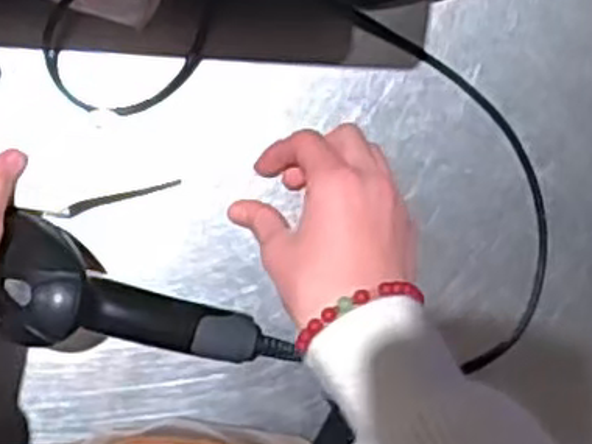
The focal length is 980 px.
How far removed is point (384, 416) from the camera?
454mm

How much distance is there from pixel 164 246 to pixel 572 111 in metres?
0.258

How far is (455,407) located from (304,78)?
21.7cm

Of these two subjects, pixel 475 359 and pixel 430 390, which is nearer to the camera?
pixel 430 390

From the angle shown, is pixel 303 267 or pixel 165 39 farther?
pixel 165 39

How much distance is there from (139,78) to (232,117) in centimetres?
5.8

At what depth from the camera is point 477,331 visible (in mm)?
594

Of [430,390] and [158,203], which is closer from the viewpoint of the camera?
[430,390]

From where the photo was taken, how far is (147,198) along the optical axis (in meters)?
0.580

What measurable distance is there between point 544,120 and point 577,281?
10.2cm

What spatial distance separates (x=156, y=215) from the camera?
0.582m

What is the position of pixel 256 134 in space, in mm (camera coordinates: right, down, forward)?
(-23, -52, 582)

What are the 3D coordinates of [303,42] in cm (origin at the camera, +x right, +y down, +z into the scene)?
(0.4, -10.6, 58.0)

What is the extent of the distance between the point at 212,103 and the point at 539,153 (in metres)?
0.199

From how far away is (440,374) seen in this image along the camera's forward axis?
1.580 ft

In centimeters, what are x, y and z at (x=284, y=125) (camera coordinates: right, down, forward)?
(-0.7, -5.7, 58.1)

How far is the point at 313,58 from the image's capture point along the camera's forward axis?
0.582m

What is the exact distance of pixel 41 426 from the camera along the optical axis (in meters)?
0.581

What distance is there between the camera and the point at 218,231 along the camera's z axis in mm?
586

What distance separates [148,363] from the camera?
59.7 cm

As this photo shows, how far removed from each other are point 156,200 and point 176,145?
0.034m
